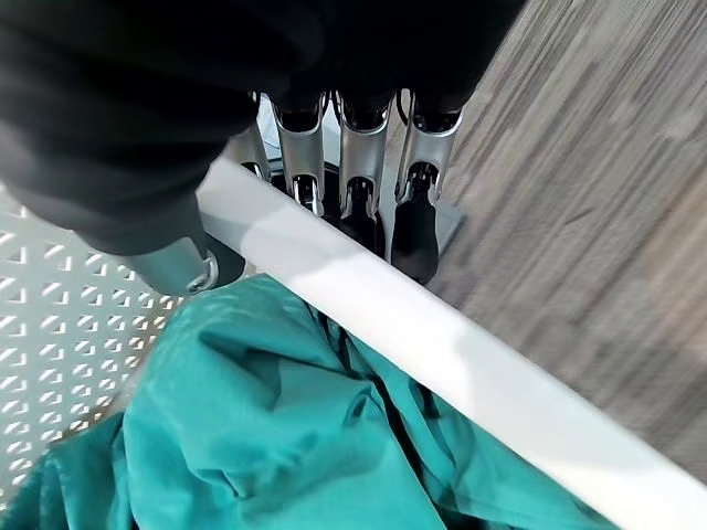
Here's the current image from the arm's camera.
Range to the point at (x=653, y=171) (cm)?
approximately 62.4 cm
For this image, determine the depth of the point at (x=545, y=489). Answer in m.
approximately 0.114 m
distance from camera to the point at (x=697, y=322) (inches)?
approximately 21.4 in
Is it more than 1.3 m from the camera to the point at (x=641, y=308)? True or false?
false
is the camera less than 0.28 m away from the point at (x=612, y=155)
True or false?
false
